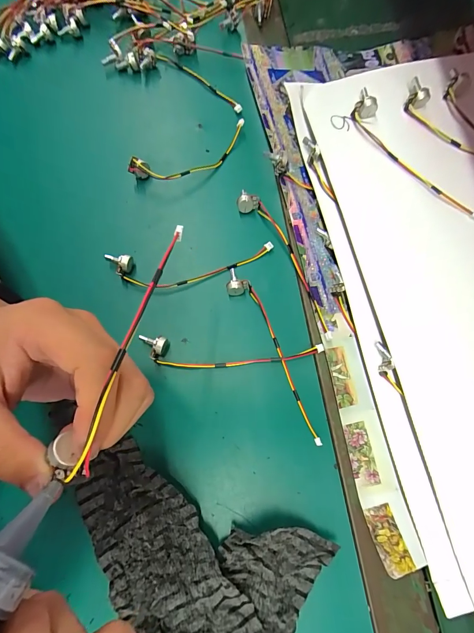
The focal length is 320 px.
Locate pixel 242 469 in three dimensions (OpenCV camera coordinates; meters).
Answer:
(0.006, 0.136, 0.274)

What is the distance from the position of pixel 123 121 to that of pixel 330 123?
236mm

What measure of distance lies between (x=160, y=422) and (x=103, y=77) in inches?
16.20

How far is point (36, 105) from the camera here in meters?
0.404

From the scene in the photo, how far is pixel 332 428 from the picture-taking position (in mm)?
276

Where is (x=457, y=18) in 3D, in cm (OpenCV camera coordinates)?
(27.7, -36.8, 41.7)

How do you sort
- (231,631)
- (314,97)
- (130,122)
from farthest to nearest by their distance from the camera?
(130,122)
(314,97)
(231,631)

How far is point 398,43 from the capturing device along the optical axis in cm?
41.8

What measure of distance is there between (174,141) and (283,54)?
0.169 meters

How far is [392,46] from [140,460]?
555 mm

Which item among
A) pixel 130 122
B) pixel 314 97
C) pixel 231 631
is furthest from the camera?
pixel 130 122

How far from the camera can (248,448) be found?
0.282 meters

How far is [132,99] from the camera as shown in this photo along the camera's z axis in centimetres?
40.1

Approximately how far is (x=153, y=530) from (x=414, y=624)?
21.8 centimetres

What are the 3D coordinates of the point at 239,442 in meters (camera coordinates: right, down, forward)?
(0.003, 0.116, 0.284)

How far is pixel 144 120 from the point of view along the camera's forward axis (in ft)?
1.285

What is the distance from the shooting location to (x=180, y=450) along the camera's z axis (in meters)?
0.278

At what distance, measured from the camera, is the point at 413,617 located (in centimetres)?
23.2

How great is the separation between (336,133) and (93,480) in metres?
0.393

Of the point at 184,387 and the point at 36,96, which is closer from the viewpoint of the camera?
the point at 184,387

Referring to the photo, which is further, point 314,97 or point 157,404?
point 314,97

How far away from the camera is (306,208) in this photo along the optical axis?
0.336 metres

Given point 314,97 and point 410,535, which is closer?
point 410,535
